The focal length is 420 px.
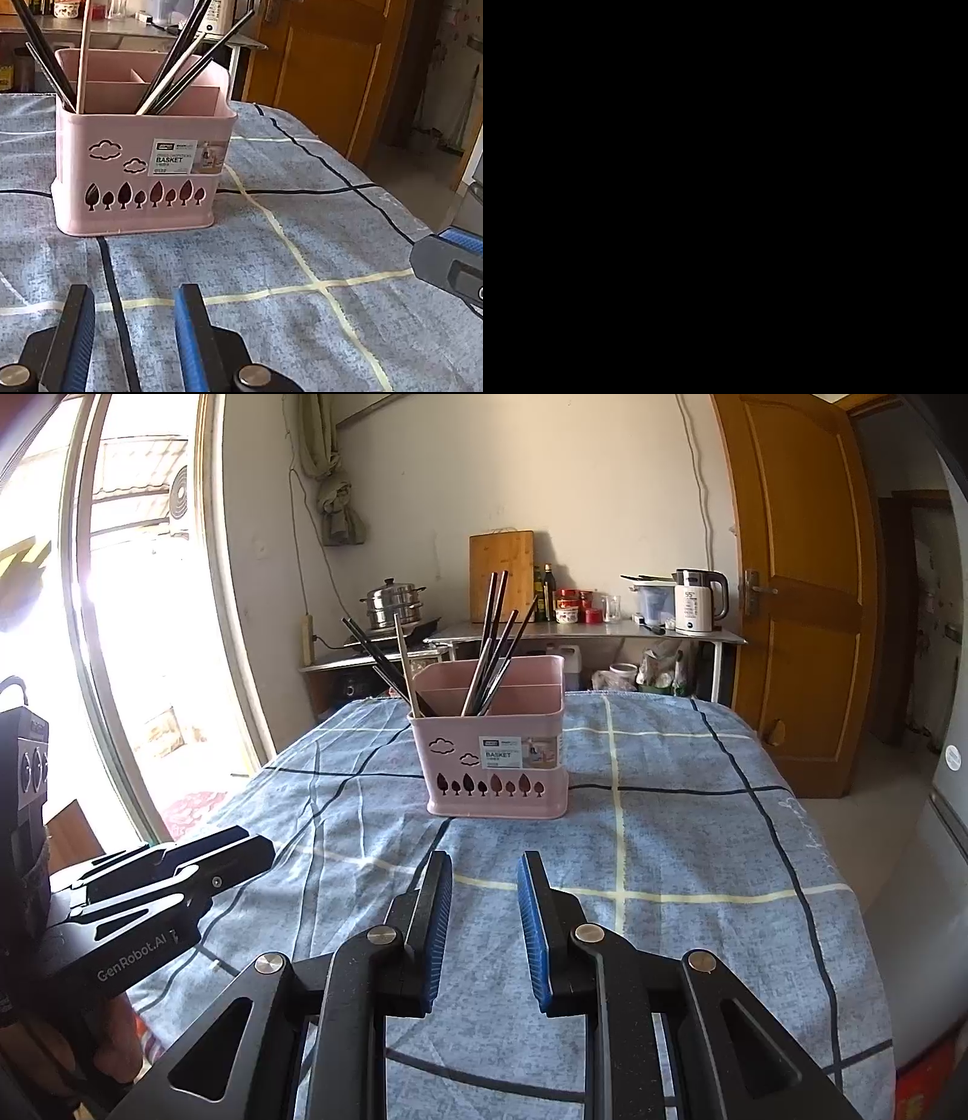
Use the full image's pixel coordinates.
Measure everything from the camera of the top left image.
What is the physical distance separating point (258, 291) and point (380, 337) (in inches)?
4.32

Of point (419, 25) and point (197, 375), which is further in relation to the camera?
point (419, 25)

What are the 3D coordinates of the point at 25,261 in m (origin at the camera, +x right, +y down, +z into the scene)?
(-0.162, 0.052, 0.281)

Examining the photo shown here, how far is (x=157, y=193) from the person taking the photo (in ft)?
1.165

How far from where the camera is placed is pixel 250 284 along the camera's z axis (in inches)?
13.16

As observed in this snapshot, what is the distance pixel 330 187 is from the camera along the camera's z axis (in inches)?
20.92

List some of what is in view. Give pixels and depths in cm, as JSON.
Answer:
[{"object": "pink utensil basket", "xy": [146, 168], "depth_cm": 33.4}]

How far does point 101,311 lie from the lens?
266mm

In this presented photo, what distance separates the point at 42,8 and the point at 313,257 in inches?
59.56

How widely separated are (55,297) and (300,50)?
5.170ft

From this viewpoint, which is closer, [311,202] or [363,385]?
[363,385]

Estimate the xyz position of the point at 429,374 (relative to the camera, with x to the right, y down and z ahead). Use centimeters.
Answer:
(15.7, 13.7, 28.5)

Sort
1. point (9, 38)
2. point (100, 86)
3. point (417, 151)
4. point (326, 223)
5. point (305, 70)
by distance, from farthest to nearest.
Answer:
point (417, 151) → point (305, 70) → point (9, 38) → point (326, 223) → point (100, 86)

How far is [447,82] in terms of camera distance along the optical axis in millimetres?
3400

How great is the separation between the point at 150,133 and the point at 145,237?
9.1cm

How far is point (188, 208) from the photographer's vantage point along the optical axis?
0.380 m

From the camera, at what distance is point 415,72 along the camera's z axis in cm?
313.9

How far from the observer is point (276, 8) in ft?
4.910
